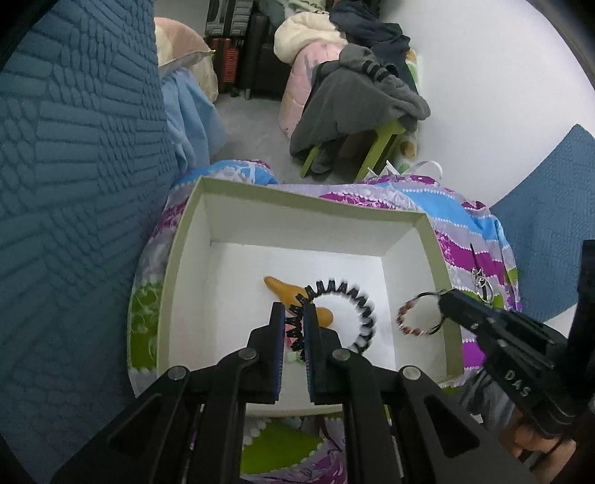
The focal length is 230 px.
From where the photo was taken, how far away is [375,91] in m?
0.545

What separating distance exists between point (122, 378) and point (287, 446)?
13.6 centimetres

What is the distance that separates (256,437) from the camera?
0.386 ft

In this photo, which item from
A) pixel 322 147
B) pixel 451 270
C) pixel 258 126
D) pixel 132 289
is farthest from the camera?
pixel 258 126

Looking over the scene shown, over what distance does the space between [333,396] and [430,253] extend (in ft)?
0.684

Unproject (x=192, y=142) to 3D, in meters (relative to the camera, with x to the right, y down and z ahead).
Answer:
(-0.192, -0.204, 0.373)

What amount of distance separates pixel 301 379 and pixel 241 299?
11.0 centimetres

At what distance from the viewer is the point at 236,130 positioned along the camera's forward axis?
1.077 metres

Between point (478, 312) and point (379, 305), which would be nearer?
point (478, 312)

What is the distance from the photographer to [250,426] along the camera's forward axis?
0.123m

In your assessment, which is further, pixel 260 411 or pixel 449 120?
pixel 449 120

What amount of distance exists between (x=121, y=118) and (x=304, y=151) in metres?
0.874

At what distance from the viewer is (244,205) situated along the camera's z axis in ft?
0.695

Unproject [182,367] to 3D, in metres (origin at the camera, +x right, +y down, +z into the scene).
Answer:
(-0.040, 0.043, 0.068)

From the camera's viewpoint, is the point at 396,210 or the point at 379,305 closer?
the point at 396,210

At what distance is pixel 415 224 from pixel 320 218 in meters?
0.114

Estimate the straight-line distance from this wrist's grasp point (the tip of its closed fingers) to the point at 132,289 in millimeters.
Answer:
127

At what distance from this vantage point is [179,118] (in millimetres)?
270

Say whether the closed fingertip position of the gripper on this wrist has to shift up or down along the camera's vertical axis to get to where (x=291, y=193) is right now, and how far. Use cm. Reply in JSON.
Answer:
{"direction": "up", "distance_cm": 8.5}

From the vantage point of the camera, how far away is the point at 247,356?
0.077 metres

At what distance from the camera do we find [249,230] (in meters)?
0.253

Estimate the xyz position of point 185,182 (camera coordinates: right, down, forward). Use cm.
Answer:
(-13.8, -8.6, 26.3)

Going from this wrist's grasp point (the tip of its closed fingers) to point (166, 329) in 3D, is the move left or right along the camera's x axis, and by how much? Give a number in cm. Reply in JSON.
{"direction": "left", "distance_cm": 8.1}

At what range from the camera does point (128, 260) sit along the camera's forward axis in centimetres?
16.0

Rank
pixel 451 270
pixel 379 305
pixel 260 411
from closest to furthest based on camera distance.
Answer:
1. pixel 260 411
2. pixel 379 305
3. pixel 451 270

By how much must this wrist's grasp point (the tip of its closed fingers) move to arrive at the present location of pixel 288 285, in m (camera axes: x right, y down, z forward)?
(-0.004, 0.005, 0.120)

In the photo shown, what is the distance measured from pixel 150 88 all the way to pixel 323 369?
26.1 centimetres
